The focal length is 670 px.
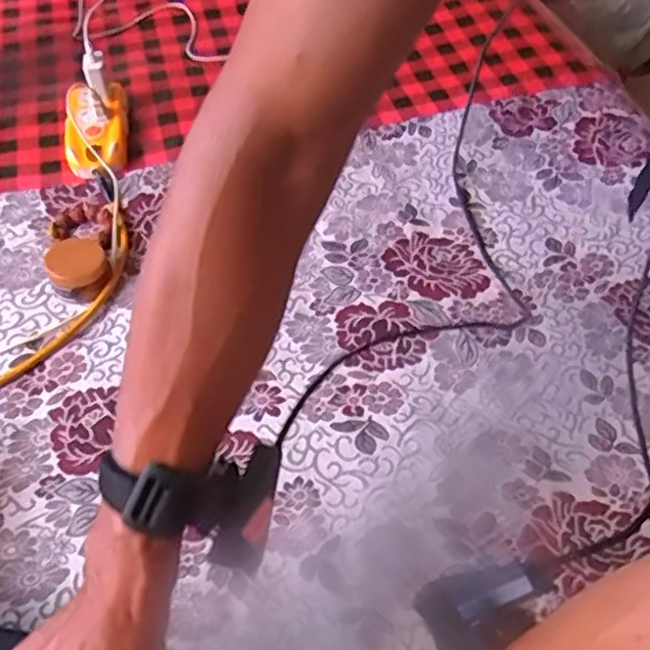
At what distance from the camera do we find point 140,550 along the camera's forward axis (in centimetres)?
33.5

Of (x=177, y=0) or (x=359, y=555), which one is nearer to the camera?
(x=359, y=555)

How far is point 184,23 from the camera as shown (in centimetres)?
99.2

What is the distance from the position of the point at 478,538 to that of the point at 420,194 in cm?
40.6

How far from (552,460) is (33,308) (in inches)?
20.50

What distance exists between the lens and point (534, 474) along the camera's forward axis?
577mm

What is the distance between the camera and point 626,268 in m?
0.705

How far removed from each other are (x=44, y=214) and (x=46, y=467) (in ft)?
1.028

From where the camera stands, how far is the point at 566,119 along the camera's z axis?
840 millimetres

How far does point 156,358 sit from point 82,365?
347mm

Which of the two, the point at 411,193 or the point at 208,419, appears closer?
the point at 208,419

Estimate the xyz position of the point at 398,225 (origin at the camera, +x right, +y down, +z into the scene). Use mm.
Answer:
(82, -111, 750)

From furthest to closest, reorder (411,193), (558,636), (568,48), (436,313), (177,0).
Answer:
1. (177,0)
2. (568,48)
3. (411,193)
4. (436,313)
5. (558,636)

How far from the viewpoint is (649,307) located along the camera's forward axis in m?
0.678

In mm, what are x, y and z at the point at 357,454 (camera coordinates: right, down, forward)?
(28, 112, 582)

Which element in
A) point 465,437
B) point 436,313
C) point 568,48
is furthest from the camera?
point 568,48

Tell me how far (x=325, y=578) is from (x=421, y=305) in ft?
0.939

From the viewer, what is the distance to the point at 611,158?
79.9 cm

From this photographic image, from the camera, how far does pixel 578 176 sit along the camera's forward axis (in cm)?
78.7

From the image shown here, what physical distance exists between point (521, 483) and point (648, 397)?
0.511ft

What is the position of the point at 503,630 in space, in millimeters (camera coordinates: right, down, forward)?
(94, 161, 354)

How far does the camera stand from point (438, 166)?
2.638 feet

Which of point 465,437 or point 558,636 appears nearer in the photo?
point 558,636
